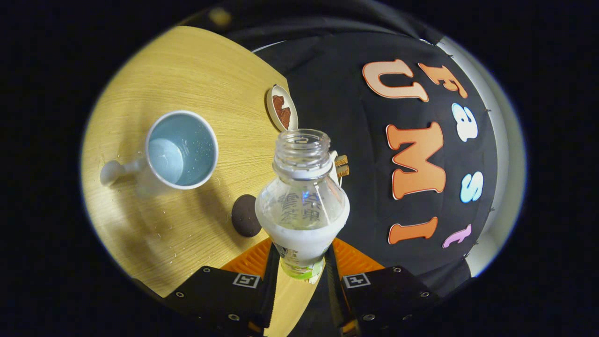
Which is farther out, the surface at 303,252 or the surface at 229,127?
surface at 229,127

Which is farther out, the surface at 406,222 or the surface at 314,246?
surface at 406,222

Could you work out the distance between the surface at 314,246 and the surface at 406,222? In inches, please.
28.9

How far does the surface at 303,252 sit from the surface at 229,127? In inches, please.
13.4

